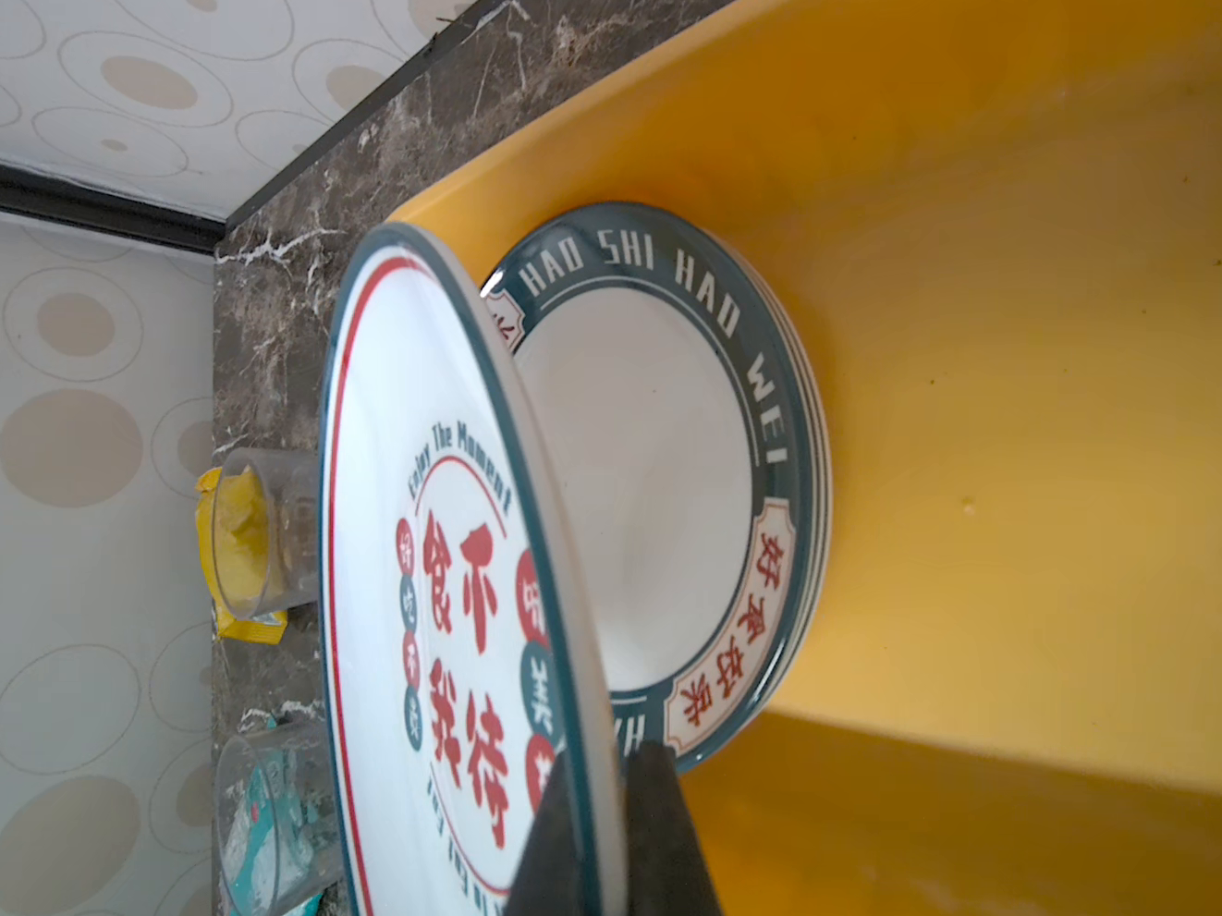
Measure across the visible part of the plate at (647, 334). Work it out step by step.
Physical size ≈ 16.8 cm
Edges: (607, 203), (759, 710)
Size in the image = √((759 - 607)² + (710 - 203)²) = 529 px
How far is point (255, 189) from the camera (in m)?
0.607
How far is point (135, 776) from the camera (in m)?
0.598
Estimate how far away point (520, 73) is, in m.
0.329
